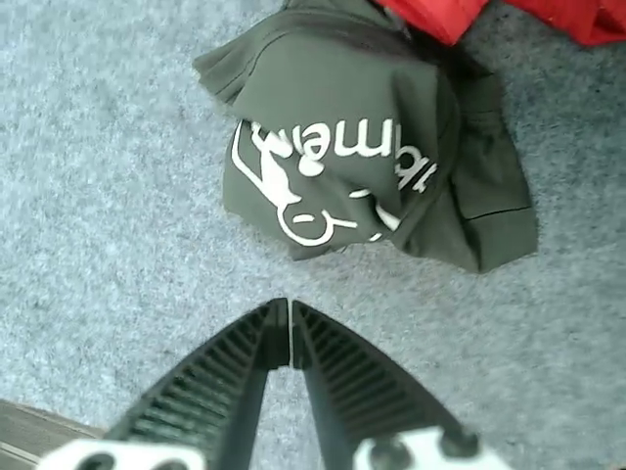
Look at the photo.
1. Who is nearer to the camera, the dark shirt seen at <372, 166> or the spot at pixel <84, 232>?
the dark shirt seen at <372, 166>
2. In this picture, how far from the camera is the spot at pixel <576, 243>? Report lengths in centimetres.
22.8 cm
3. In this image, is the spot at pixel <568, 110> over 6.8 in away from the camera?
yes
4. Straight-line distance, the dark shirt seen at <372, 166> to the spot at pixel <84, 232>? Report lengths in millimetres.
230 mm
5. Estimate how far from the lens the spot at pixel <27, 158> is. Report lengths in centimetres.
30.5 cm
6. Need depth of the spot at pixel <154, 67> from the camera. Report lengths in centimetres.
27.1 cm
